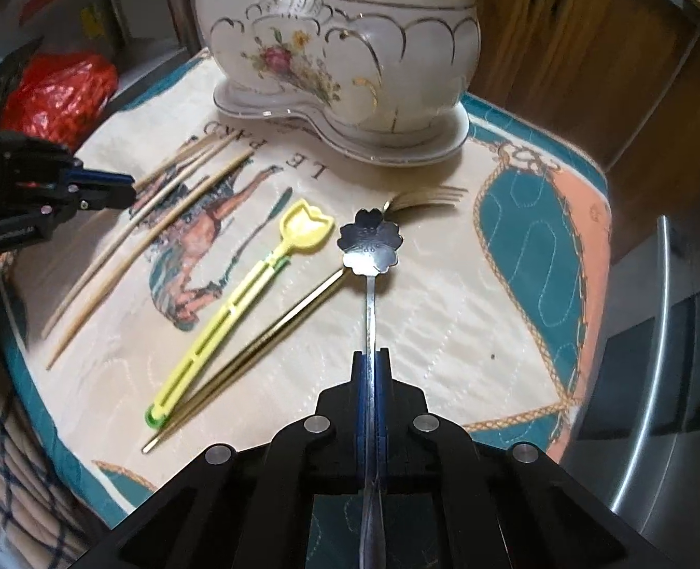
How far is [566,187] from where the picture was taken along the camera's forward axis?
17.9cm

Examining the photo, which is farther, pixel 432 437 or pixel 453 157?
pixel 453 157

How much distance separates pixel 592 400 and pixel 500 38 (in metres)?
0.954

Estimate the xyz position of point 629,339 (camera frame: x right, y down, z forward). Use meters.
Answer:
(0.437, 0.088, 0.353)

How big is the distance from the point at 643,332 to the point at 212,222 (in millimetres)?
552

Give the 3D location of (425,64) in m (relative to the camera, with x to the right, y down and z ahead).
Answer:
(0.031, -0.094, 0.111)

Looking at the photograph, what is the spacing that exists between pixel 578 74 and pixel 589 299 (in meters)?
0.897

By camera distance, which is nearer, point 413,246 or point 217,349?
point 217,349

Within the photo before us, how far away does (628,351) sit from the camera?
34.4 centimetres

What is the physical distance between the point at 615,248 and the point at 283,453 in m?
0.783

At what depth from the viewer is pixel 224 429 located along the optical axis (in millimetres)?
124

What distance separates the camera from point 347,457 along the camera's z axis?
7.1cm

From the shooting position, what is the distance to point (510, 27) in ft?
1.963

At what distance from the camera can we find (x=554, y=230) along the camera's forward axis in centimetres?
16.4

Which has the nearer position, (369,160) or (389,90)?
(389,90)

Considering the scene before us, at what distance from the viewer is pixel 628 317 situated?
38.5 centimetres

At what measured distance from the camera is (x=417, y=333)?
0.465 ft
